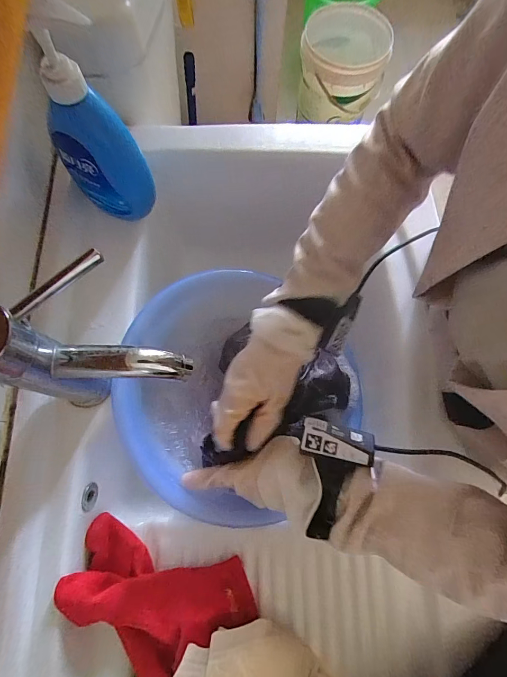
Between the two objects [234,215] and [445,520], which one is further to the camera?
[234,215]

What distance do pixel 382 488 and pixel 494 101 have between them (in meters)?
0.28

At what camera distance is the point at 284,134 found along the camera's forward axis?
0.50 m

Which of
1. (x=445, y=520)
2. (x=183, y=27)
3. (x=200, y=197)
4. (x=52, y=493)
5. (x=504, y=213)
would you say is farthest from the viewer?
(x=183, y=27)

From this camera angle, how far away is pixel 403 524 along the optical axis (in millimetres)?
271

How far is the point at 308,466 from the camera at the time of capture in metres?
0.33

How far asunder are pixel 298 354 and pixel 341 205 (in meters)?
0.14

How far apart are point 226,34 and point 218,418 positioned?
1.27 m

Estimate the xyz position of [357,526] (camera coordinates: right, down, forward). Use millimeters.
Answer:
(91, 165, 289)

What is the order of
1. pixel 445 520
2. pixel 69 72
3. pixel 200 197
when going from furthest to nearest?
1. pixel 200 197
2. pixel 69 72
3. pixel 445 520

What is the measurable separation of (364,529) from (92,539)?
0.979 ft

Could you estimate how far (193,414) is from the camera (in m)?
0.49

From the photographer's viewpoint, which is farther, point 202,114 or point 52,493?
point 202,114

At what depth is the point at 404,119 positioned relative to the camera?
261 millimetres

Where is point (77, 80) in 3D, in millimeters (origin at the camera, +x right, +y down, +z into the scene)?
(-160, -233, 308)

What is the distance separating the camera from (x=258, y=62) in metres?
1.30

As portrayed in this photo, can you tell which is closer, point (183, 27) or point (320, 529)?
point (320, 529)

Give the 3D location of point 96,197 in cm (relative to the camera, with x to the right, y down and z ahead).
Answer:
(-19.7, -17.6, 42.0)

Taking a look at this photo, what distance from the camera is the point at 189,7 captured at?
871 millimetres

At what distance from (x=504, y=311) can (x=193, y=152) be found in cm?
40.6

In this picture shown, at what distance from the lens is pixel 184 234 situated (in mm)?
563

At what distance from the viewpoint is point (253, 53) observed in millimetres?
1232

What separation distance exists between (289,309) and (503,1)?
231 mm
